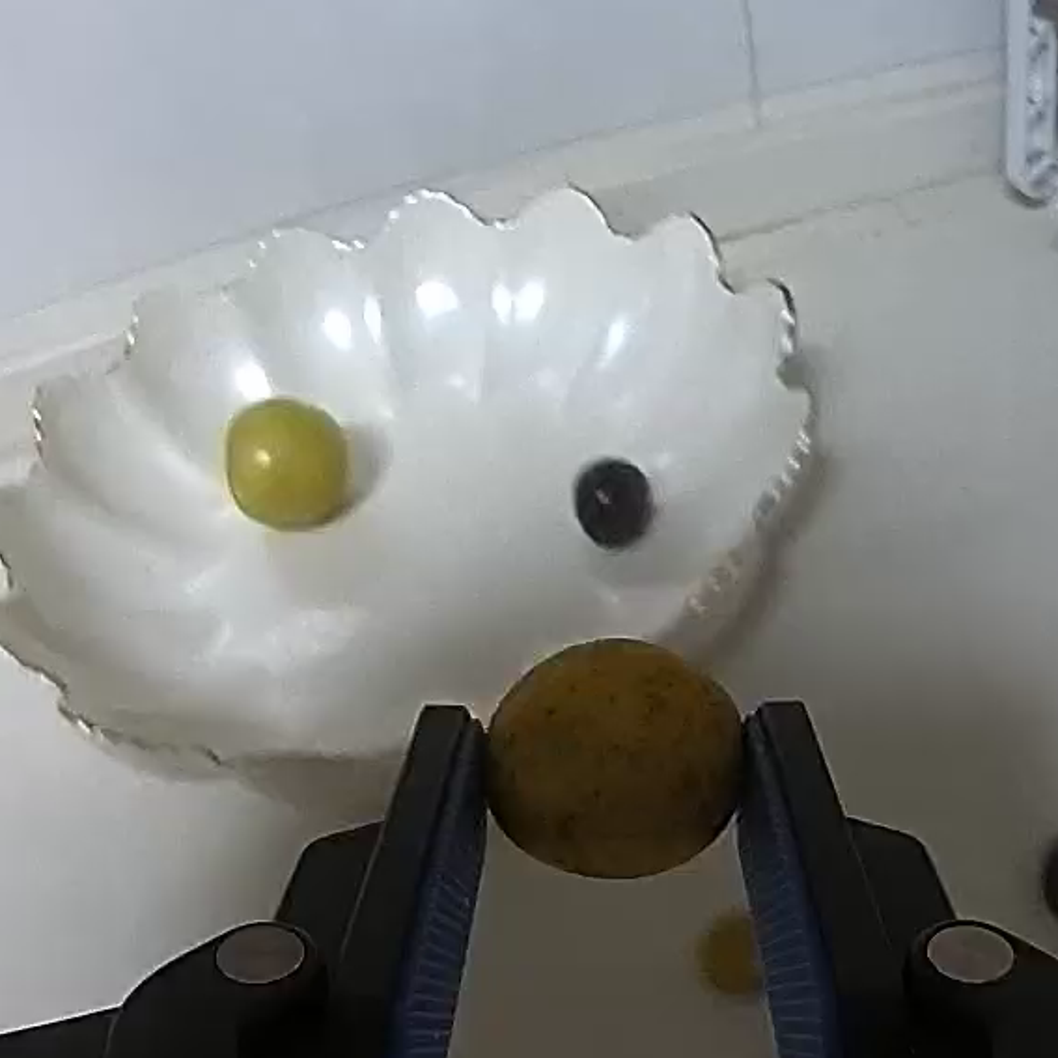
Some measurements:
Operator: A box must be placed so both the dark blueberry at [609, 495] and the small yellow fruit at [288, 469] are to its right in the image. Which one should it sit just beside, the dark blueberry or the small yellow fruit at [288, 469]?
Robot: the small yellow fruit
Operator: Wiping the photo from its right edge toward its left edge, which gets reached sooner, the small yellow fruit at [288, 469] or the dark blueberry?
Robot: the dark blueberry
